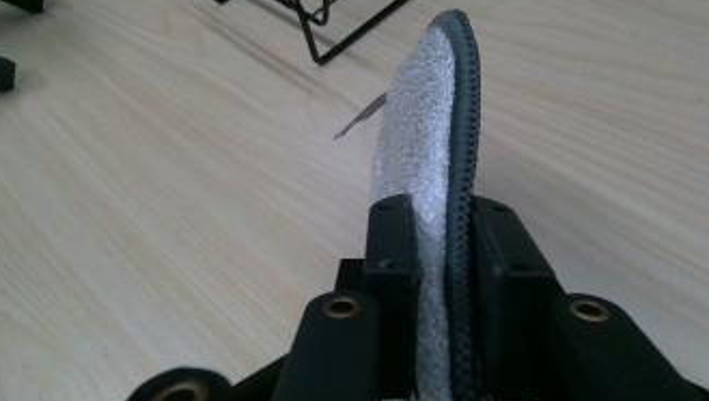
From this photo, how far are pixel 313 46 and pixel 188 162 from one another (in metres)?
0.093

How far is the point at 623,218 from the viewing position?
0.191 metres

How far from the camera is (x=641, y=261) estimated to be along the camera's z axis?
0.590ft

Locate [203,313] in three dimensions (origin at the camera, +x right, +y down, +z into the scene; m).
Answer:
(-0.064, 0.048, 0.205)

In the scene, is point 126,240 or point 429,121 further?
point 126,240

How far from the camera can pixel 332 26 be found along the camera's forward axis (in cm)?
29.2

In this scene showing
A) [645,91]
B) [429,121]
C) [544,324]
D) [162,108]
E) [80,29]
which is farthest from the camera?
[80,29]

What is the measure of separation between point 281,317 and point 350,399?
0.149m

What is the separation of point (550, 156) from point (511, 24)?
0.097 meters

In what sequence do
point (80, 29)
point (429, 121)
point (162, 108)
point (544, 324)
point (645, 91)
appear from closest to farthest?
point (544, 324) < point (429, 121) < point (645, 91) < point (162, 108) < point (80, 29)

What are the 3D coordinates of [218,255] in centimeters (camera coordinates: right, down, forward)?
(-6.1, 2.5, 21.9)

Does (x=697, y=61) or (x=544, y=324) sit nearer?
(x=544, y=324)

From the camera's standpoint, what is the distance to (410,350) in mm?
79

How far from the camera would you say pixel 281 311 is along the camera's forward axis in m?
0.198

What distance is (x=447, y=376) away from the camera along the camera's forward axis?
0.267 ft

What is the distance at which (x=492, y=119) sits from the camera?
0.232 metres

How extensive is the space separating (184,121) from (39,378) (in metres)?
0.139

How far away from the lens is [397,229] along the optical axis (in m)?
0.089

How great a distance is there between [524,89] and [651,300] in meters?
0.121

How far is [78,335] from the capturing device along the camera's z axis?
0.689 feet

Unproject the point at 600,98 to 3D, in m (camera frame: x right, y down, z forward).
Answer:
(0.125, -0.052, 0.227)

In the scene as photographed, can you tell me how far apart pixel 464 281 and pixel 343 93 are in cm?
19.0

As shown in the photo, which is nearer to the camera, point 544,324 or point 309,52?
point 544,324
